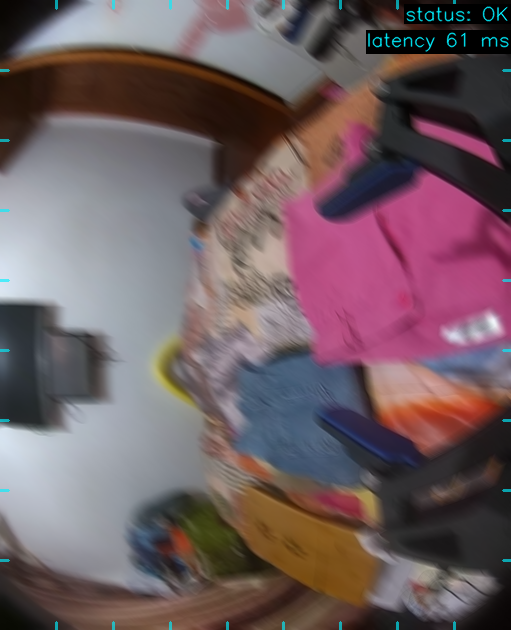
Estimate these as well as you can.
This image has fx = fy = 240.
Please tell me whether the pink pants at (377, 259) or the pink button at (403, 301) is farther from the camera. The pink pants is further.
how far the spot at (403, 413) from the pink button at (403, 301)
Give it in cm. The distance is about 14.8 centimeters.
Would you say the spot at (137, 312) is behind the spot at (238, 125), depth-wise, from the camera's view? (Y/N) N
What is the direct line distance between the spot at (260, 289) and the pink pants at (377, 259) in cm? About 30.1 centimeters apart.
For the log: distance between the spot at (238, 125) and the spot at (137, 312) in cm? My estimate is 189.2 centimeters.
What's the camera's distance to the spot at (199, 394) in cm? 74.4 centimeters or so.
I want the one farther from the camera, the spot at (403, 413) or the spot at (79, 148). My answer is the spot at (79, 148).
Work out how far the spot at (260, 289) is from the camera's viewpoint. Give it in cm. 52.0 centimeters.
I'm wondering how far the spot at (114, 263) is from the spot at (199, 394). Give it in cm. Looks like 112.4 centimeters.
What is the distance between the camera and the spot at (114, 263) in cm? Roughly 136.4 centimeters.
